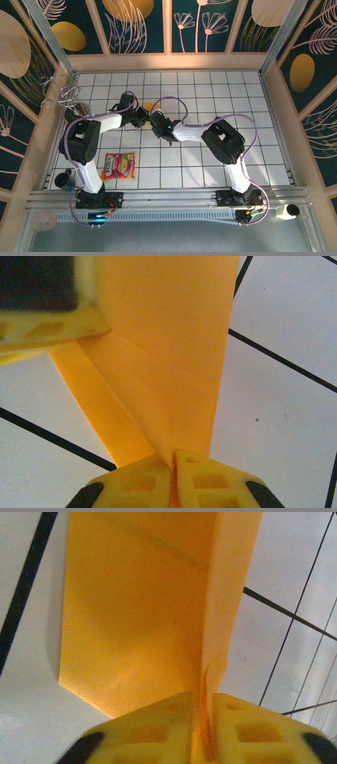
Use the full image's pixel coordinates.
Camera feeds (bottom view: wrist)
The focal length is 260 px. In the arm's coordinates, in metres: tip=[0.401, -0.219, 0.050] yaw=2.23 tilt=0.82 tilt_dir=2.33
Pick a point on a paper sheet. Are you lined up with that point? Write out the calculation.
Paper sheet: pixel (140, 582)
Where the gripper would land if lowered vertically: (144, 665)
Gap right in the picture ≈ 0.002 m
Gap up in the picture ≈ 0.038 m
Picture right, in the arm's axes = (cos(yaw), sin(yaw)) = (cos(2.23), sin(2.23)) = (-0.612, 0.790)
Picture up, in the arm's axes = (-sin(yaw), cos(yaw)) = (-0.790, -0.612)
Move = gap right * picture right + gap up * picture up = 0.002 * (-0.612, 0.790) + 0.038 * (-0.790, -0.612) = (-0.031, -0.022) m
Target = tip + move = (0.401, -0.219) + (-0.031, -0.022) = (0.370, -0.241) m
Distance to move = sqrt((-0.031)^2 + (-0.022)^2) = 0.038 m
Lined up (within 0.02 m)? 0.038 >= 0.02, so no
